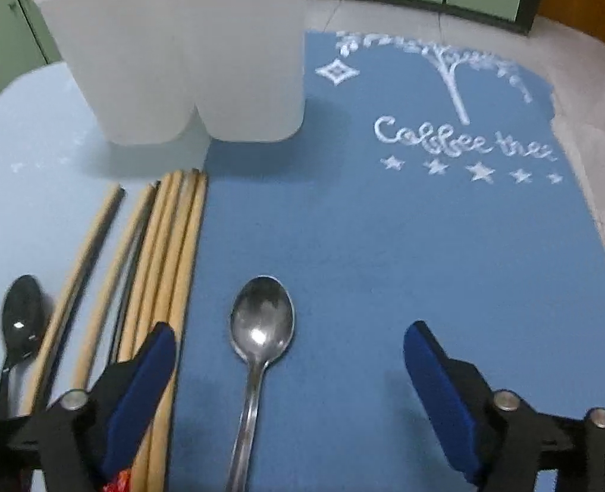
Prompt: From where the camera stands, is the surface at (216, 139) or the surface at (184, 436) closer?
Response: the surface at (184, 436)

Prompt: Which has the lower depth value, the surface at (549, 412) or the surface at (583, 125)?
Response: the surface at (549, 412)

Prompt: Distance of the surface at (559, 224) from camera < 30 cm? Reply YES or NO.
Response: YES

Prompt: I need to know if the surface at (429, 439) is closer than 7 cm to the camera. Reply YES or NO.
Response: NO

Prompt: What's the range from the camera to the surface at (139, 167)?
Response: 21.4 cm

